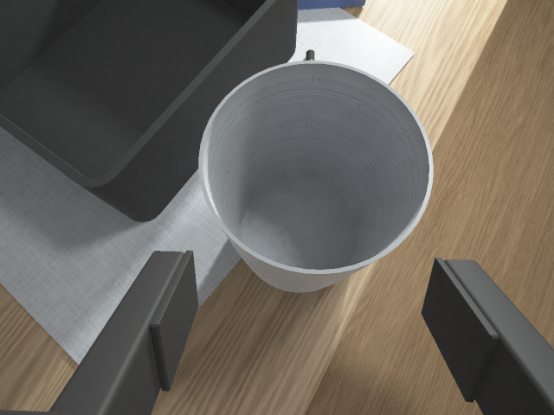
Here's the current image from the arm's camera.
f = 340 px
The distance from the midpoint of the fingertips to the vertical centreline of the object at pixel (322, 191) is 7.7cm.
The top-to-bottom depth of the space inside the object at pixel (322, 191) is 17.9cm.
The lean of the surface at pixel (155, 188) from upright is 0 degrees.
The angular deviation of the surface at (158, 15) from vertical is 90 degrees.
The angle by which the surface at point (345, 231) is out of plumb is 90 degrees.
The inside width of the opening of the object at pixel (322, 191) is 12.9cm.
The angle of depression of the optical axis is 72 degrees.
